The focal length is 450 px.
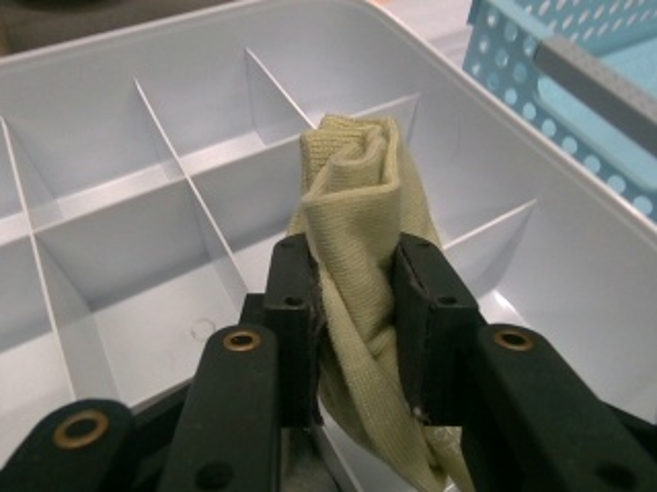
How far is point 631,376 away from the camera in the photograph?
0.166 meters

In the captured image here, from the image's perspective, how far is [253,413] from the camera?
5.5 cm

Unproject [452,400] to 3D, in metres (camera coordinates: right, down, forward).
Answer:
(0.022, 0.028, 0.081)

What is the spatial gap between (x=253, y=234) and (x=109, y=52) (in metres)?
0.109

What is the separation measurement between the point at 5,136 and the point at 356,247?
199 mm

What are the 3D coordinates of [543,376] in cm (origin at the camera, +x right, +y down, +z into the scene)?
(2.9, 1.8, 6.2)

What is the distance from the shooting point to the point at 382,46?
0.756 ft

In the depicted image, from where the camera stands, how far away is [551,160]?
0.173 m

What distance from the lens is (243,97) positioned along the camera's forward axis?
10.09 inches

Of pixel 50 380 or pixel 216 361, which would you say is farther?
pixel 50 380

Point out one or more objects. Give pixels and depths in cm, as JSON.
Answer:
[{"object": "tray", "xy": [580, 277], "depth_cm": 18.1}, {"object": "blue perforated basket", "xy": [610, 93], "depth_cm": 18.9}, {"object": "rolled yellow cloth", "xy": [362, 220], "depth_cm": 9.0}]

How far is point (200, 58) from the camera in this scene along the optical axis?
0.749 ft

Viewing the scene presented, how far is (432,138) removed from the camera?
22.5 centimetres

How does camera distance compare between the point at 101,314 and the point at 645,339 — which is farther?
the point at 101,314

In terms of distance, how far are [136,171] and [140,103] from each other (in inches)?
1.63

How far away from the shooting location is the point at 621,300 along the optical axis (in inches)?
6.58

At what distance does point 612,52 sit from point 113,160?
36.9 cm

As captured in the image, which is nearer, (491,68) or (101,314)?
(101,314)
